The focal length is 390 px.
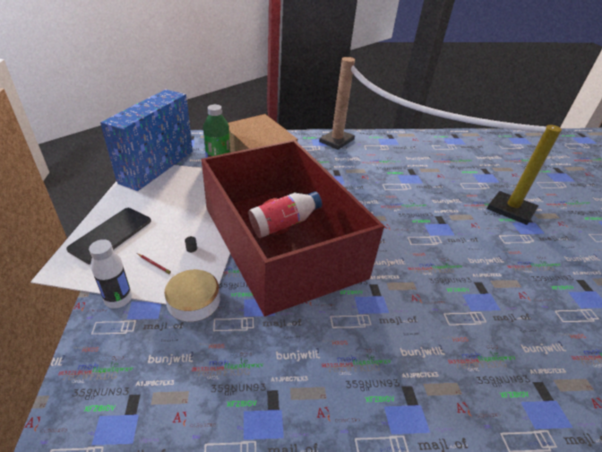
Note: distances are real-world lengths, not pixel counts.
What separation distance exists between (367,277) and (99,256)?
42.8cm

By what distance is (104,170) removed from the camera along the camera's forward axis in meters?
2.436

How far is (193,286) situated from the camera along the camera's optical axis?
600mm

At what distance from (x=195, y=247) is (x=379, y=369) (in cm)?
37.0

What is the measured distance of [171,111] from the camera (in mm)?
857

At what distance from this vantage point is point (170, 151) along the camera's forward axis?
89.7cm

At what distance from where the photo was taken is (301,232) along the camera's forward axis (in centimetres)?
76.7

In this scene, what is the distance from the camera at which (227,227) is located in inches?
26.59

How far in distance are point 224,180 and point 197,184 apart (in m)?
0.124

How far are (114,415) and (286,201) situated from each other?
401mm

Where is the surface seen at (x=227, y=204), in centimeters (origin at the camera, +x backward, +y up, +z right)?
(-63.9, 3.6, -12.3)

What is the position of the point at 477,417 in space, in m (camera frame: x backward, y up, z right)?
(-0.525, -0.244, 0.224)

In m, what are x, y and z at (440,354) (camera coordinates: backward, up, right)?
(-0.591, -0.187, 0.200)

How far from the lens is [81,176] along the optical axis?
2.373 m

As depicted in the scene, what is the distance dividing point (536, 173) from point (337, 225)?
409 millimetres

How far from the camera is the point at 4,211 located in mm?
941

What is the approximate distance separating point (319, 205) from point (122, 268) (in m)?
0.343

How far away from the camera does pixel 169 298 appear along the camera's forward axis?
579mm

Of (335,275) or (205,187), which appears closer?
(335,275)
